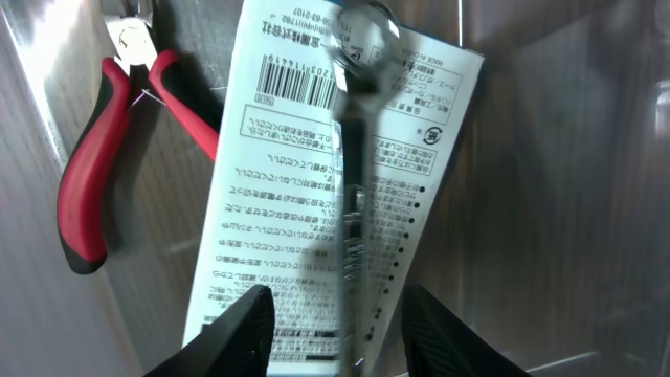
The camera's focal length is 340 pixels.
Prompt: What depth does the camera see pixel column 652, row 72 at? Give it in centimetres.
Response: About 14.1 cm

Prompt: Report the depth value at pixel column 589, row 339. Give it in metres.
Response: About 0.182 m

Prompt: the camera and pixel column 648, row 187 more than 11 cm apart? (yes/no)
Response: Yes

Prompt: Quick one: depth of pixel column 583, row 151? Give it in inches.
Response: About 5.9 in

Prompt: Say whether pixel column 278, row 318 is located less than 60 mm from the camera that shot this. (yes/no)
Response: No

